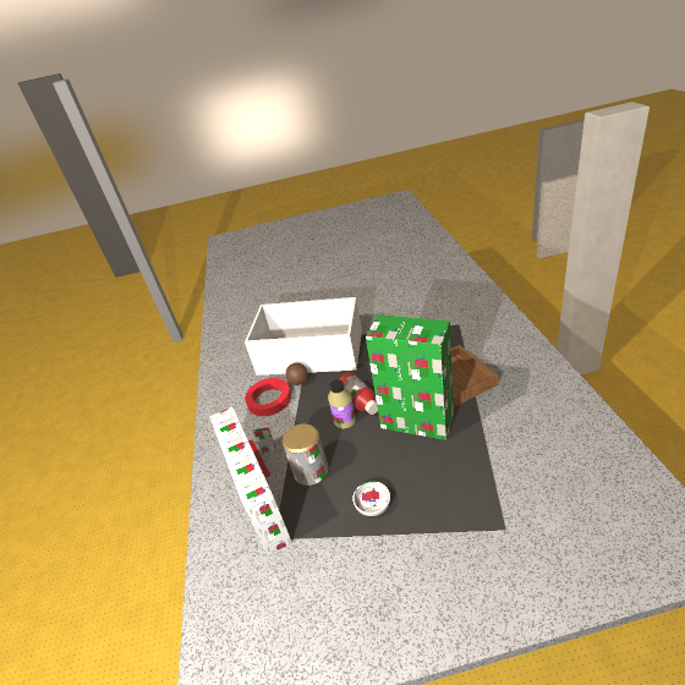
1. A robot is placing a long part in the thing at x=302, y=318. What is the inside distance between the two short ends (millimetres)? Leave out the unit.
260
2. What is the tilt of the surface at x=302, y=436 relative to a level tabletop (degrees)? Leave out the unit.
0
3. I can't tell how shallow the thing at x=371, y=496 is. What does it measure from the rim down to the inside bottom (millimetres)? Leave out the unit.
18
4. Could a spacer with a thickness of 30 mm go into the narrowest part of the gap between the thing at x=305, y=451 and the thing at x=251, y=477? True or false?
true
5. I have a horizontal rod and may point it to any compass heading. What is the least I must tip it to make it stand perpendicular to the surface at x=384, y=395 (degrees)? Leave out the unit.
0
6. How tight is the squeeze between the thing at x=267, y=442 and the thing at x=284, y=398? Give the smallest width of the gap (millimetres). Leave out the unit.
104
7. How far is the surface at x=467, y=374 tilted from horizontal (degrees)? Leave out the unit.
0
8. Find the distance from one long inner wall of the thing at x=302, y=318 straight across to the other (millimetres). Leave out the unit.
160
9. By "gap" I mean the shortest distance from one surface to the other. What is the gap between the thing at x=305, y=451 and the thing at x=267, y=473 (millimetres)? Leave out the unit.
51
